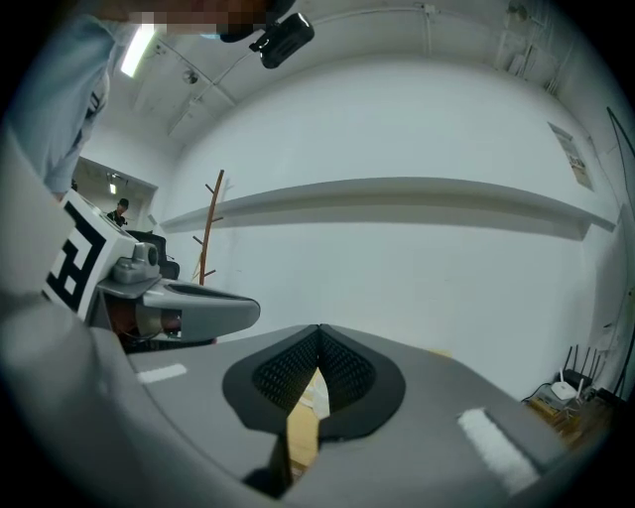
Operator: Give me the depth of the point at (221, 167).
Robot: Its depth is about 111.3 centimeters.
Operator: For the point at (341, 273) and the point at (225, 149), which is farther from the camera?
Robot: The farther one is the point at (225, 149).
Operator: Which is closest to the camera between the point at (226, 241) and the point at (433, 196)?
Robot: That's the point at (433, 196).
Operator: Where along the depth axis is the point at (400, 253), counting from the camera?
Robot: About 64.6 centimeters from the camera.
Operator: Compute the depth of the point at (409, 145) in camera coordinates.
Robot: 54.1 centimeters.
